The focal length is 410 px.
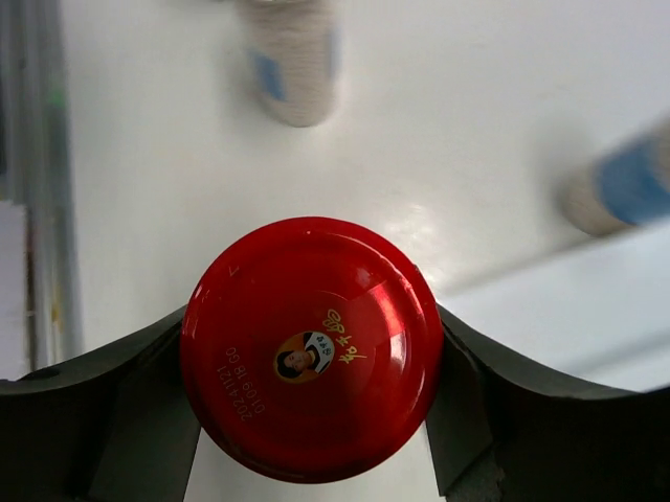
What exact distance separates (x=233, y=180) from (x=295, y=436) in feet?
0.859

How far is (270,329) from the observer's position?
9.7 centimetres

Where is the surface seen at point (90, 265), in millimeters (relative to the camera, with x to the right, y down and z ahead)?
(-190, 6, 316)

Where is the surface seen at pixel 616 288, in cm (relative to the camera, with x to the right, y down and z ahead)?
(21.0, 2.3, 30.3)

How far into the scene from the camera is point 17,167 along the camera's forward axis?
0.334 metres

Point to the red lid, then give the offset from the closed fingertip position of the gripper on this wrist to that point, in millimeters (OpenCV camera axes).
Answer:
(312,314), offset (1, -3, -52)

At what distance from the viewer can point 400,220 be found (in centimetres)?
31.7

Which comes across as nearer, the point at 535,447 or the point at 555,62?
the point at 535,447

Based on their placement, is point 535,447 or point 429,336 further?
point 429,336

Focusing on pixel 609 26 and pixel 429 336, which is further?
pixel 609 26

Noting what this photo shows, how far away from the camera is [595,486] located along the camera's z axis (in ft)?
0.170

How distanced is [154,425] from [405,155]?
27.8cm

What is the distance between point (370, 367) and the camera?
9.5 centimetres

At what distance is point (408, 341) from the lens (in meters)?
0.097

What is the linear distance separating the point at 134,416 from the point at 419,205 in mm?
268

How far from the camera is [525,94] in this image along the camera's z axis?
1.082 ft

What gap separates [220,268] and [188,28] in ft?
1.077

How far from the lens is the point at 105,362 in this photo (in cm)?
8.3
